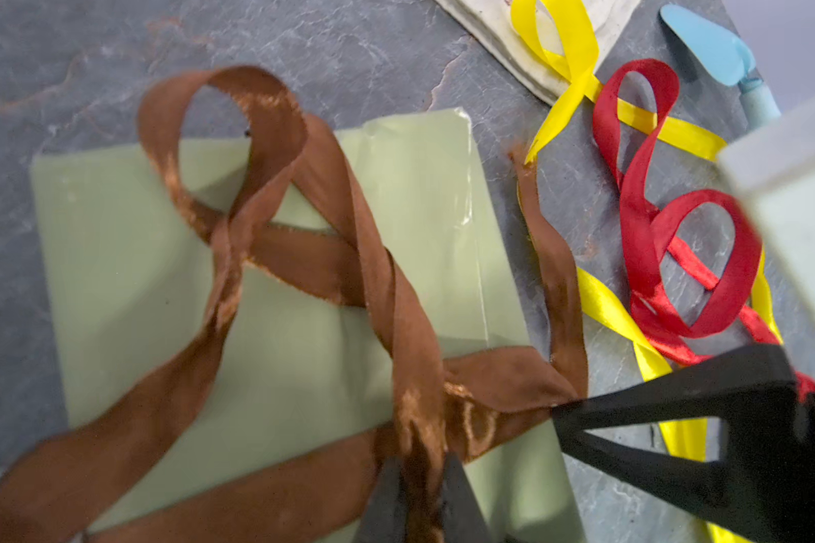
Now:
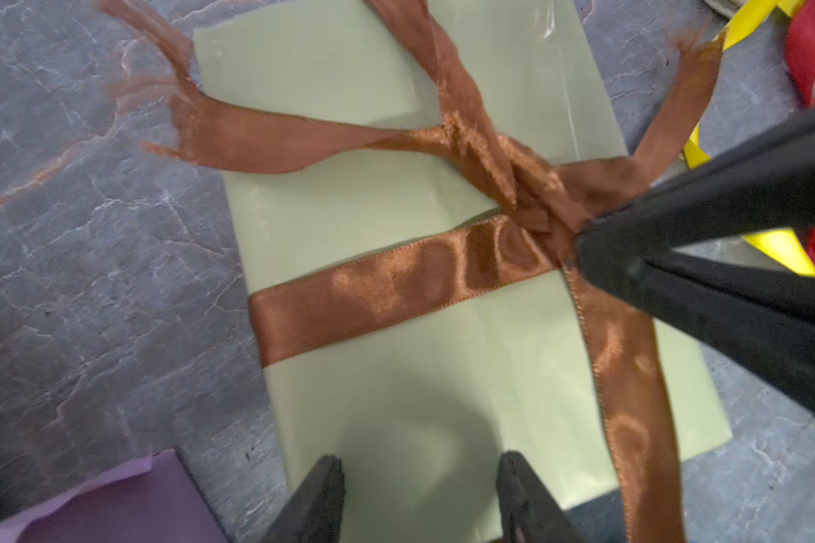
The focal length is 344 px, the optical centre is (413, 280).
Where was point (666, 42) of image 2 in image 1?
[501, 129]
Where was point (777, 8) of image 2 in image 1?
[583, 98]
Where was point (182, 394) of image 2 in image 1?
out of view
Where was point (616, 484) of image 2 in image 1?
out of view
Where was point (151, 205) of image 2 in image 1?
out of view
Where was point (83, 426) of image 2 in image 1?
out of view
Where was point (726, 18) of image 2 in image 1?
[547, 102]
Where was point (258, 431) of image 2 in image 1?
out of view
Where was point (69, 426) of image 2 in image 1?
out of view
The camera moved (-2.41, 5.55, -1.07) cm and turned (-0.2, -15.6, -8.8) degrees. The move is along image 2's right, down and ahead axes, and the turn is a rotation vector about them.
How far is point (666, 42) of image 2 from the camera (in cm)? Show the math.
Same point in image 1: (501, 129)
Lens distortion: small, but non-square pixels can throw off triangulation
Depth ≈ 20.2 cm
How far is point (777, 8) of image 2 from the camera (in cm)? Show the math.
Same point in image 1: (583, 98)
Lens distortion: small, but non-square pixels can throw off triangulation
Depth ≈ 21.2 cm
